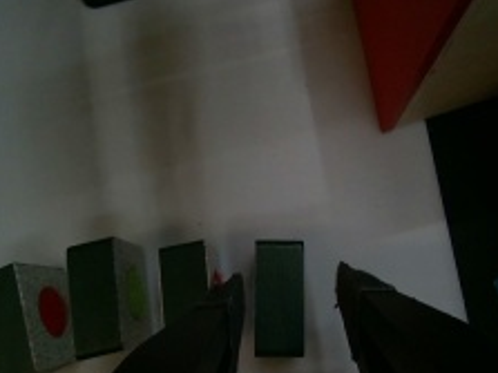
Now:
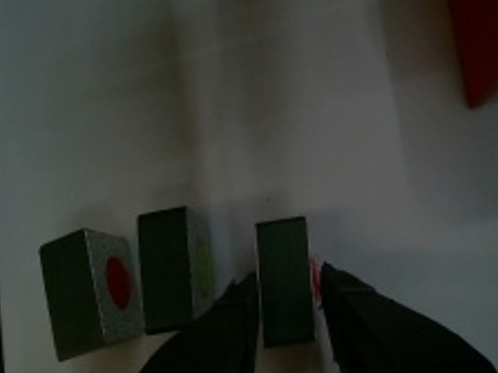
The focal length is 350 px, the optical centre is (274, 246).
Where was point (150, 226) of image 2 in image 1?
[78, 258]
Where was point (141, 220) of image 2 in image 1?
[70, 252]
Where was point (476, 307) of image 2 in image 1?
hidden
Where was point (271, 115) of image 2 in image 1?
[201, 144]
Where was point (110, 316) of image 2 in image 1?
[42, 345]
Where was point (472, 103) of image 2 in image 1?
[384, 127]
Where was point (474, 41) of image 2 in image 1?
[380, 73]
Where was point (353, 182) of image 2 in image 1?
[279, 203]
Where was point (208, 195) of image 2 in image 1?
[143, 222]
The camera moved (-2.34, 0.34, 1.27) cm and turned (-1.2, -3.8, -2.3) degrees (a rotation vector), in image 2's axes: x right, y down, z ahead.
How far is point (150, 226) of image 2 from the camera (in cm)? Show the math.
In image 1: (78, 258)
Lens distortion: small
Corrected for the turn = (78, 258) rotated by (1.2, 3.8, 2.3) degrees = (107, 243)
Disparity in x = 107 − 150 = -43 px
Pixels from centre = 107 − 274 = -167 px
Depth = (focal length × move right − pixels from centre × move ahead) ÷ disparity = (350 × (-2.34) − (-167) × 1.27) ÷ (-43) = (-819 − (-212.09)) ÷ (-43) = -606.91 ÷ (-43) = 14.1 cm
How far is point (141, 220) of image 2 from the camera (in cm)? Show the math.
In image 1: (70, 252)
Lens distortion: small, but non-square pixels can throw off triangulation
Estimated depth ≈ 13.9 cm
